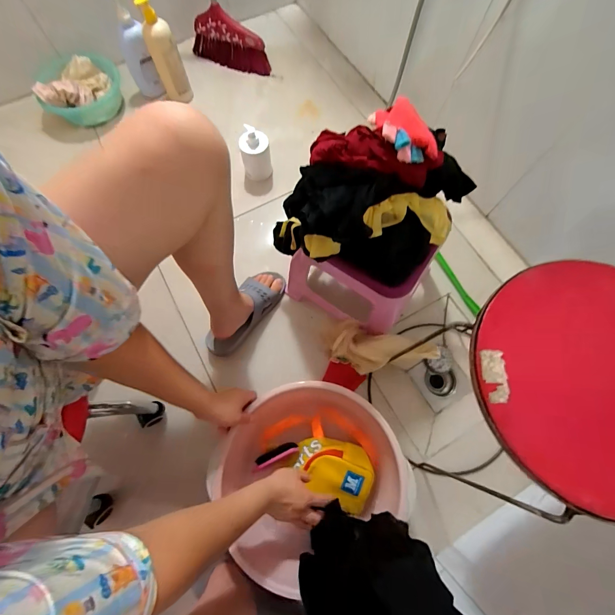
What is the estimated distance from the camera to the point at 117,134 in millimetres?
359

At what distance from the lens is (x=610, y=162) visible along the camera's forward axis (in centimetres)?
61.0

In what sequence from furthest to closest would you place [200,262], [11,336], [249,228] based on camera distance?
1. [249,228]
2. [200,262]
3. [11,336]

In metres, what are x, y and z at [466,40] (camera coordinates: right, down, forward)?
(0.444, -0.746, 0.866)

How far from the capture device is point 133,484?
2.343 feet

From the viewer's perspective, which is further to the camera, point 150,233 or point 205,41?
point 205,41

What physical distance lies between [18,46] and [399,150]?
1.400 meters

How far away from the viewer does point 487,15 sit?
26.31 inches

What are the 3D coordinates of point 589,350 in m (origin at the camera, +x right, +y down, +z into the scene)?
(0.327, 0.050, 0.360)

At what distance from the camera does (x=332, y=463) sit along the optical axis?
26.15 inches

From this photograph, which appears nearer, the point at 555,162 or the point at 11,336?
the point at 11,336

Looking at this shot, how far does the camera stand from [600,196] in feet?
2.109

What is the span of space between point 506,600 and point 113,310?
71.6 cm

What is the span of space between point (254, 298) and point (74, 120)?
880mm

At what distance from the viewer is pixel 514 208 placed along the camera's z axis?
832 millimetres

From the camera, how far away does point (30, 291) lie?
27.0 cm

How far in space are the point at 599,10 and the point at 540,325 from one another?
0.625 m

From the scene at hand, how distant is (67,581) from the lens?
0.247 metres

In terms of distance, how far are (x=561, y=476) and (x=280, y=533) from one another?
22.12 inches

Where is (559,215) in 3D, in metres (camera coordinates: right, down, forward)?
(0.594, -0.218, 0.732)

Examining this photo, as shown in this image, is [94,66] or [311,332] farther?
[94,66]

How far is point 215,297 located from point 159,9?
1.157 m

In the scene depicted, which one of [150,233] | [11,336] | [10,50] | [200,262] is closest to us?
[11,336]
